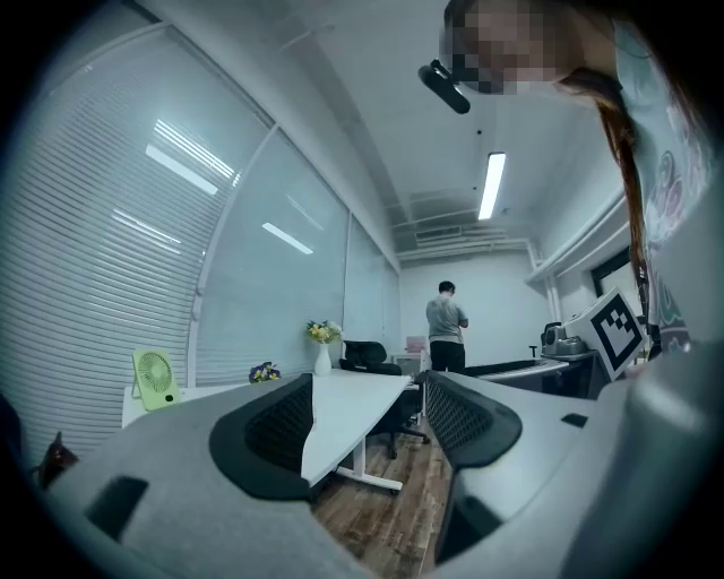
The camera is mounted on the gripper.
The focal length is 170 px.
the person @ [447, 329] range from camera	2.06m.
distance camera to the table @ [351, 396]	0.65m.
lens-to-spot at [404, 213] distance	3.18m.
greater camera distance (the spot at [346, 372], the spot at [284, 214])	The spot at [346, 372].
